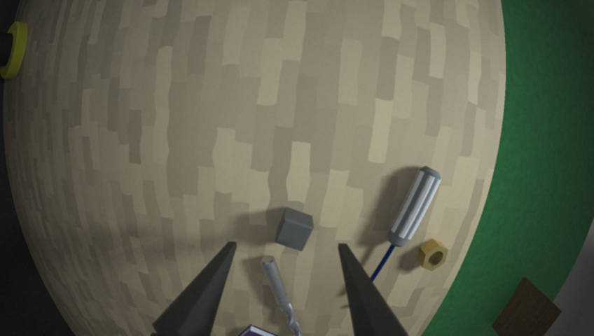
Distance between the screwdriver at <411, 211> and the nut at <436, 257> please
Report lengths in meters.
0.074
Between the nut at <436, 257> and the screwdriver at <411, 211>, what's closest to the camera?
screwdriver
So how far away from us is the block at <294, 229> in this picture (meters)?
0.155
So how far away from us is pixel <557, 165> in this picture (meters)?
1.057
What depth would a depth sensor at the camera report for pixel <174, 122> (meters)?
0.158
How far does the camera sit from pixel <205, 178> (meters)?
0.169
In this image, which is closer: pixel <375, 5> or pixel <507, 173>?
pixel <375, 5>
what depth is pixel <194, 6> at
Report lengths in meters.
0.136
